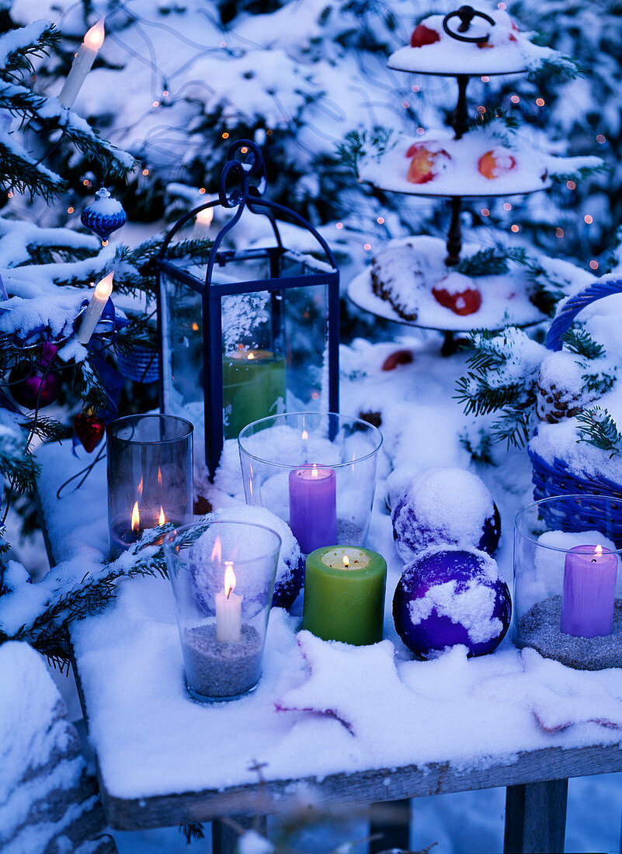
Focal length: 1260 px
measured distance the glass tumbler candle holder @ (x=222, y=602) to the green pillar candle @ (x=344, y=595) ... 10.7cm
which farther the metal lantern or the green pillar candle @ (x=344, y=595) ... The metal lantern
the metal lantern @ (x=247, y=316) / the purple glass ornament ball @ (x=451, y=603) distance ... 38.9cm
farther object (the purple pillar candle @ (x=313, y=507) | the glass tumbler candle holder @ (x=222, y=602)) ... The purple pillar candle
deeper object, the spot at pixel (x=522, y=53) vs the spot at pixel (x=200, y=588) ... The spot at pixel (x=522, y=53)
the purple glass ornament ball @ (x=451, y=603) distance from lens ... 99.3cm
